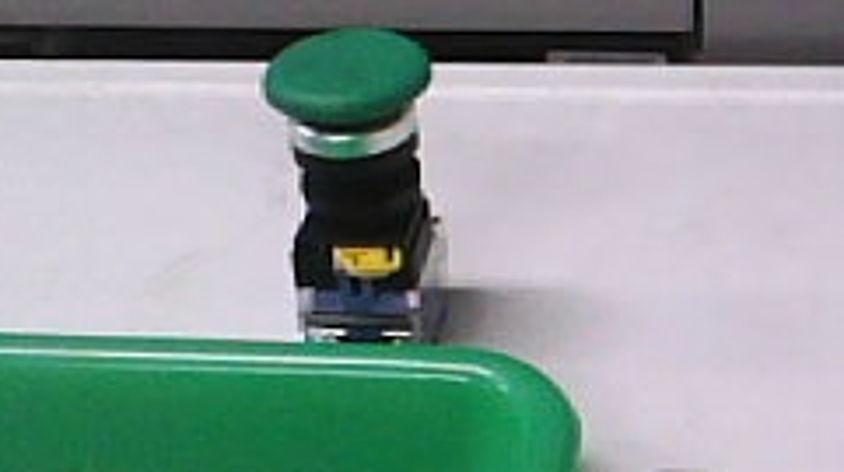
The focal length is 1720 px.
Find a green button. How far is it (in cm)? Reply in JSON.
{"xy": [344, 82], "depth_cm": 38.7}
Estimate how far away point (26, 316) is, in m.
0.448
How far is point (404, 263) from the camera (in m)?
0.398
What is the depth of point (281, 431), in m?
0.380
